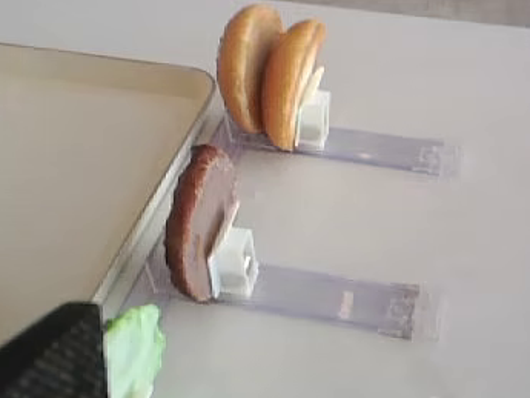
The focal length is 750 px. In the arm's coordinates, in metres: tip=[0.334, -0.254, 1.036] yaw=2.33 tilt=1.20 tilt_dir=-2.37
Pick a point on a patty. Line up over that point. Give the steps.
Patty: at (202, 225)
Spot straight below the gripper: below the image
Gap right in the image ≈ -0.072 m
Gap up in the image ≈ 0.219 m
Image right, in the arm's axes = (cos(yaw), sin(yaw)) = (cos(2.33), sin(2.33)) = (-0.688, 0.725)
Image up, in the arm's axes = (-sin(yaw), cos(yaw)) = (-0.725, -0.688)
Move = gap right × image right + gap up × image up = -0.072 × (-0.688, 0.725) + 0.219 × (-0.725, -0.688) = (-0.109, -0.203) m
Target = tip + move = (0.334, -0.254) + (-0.109, -0.203) = (0.225, -0.457) m
Length of the move = √((-0.109)² + (-0.203)²) = 0.230 m
Already lined up (within 0.02 m)? 0.230 ≥ 0.02, so no
